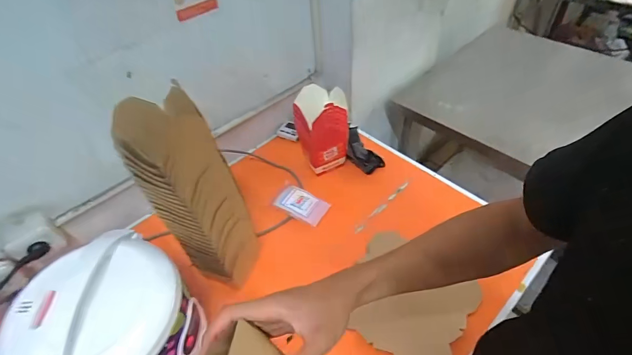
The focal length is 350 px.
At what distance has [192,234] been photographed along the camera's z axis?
57.7 cm

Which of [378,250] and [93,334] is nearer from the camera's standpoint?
[93,334]

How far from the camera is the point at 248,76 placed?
977mm

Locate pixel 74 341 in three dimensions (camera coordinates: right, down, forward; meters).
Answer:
(-0.309, 0.210, 0.445)

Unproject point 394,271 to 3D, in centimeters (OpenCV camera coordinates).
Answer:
(9.1, 10.8, 39.9)

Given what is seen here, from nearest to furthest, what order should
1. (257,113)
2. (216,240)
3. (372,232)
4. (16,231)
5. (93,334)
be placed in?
1. (93,334)
2. (216,240)
3. (16,231)
4. (372,232)
5. (257,113)

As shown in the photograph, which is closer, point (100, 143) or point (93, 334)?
point (93, 334)

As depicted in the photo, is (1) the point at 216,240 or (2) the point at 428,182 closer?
(1) the point at 216,240

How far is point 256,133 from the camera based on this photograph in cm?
114.6

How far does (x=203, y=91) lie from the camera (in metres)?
0.985

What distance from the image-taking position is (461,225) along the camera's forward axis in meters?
0.450

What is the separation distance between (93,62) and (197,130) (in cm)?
30.8

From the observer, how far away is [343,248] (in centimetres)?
88.3

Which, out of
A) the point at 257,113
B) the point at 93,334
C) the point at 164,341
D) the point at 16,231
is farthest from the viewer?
the point at 257,113

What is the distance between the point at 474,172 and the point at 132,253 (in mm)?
1747

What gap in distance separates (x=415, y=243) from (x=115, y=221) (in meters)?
0.738

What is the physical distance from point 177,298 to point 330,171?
1.746ft

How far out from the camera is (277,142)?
1.051 m

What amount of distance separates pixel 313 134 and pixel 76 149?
0.513 m

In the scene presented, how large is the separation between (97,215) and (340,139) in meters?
0.615

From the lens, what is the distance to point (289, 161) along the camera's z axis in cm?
100.4

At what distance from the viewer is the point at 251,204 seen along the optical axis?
3.361 ft

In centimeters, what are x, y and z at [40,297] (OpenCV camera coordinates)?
(-40.3, 17.6, 50.8)
